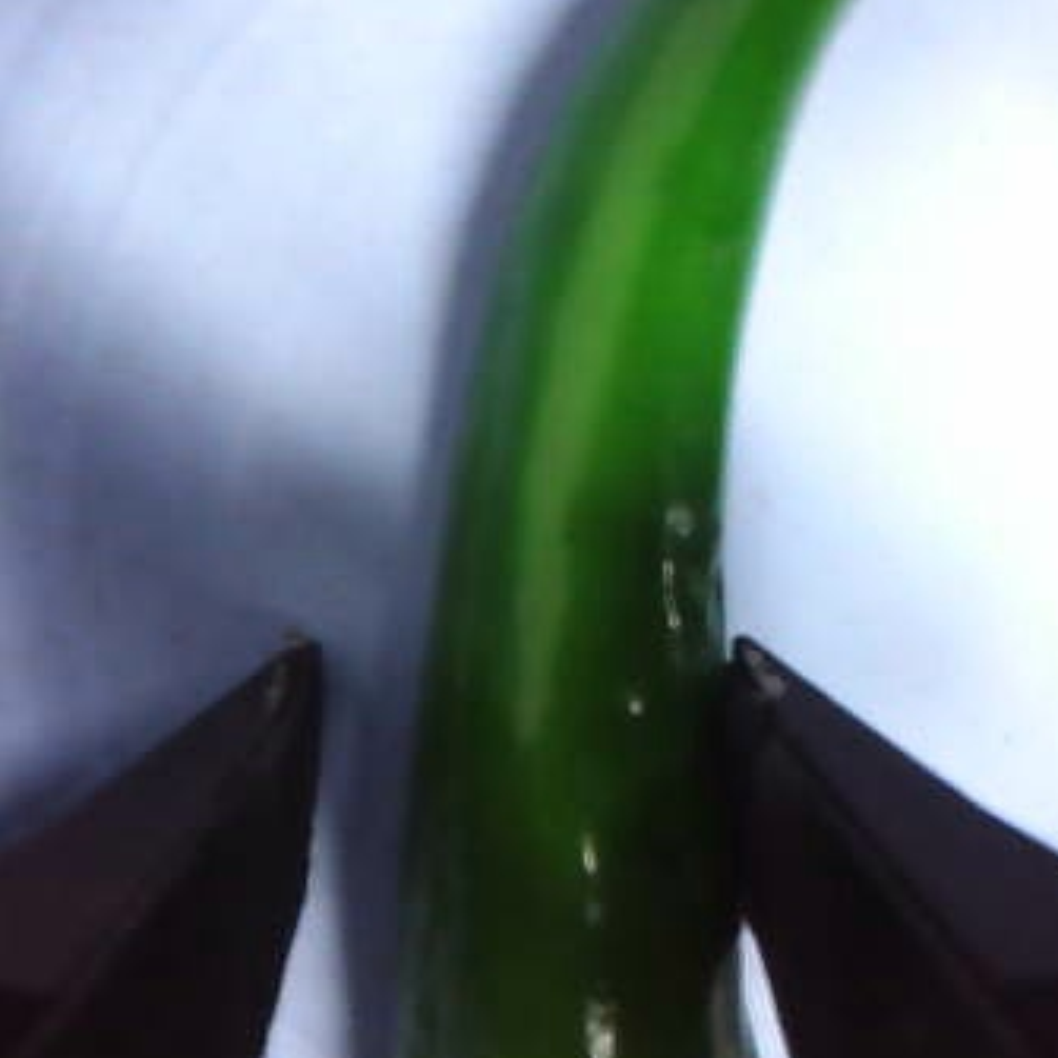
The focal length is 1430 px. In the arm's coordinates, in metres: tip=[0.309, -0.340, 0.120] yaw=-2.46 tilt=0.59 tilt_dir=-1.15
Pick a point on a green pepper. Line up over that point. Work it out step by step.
Green pepper: at (573, 1015)
Where the gripper would land: (522, 690)
Error right in the image ≈ 0.000 m
Error up in the image ≈ -0.025 m
Image right, in the arm's axes = (cos(yaw), sin(yaw)) = (cos(-2.46), sin(-2.46)) = (-0.777, -0.630)
Image up, in the arm's axes = (-sin(yaw), cos(yaw)) = (0.630, -0.777)
Move = error right × image right + error up × image up = 0.000 × (-0.777, -0.630) + (-0.025) × (0.630, -0.777) = (-0.016, 0.019) m
New position = tip + move = (0.309, -0.340) + (-0.016, 0.019) = (0.293, -0.321) m
Distance to move = √((-0.016)² + 0.019²) = 0.025 m
Already lined up (within 0.02 m)? 0.025 ≥ 0.02, so no
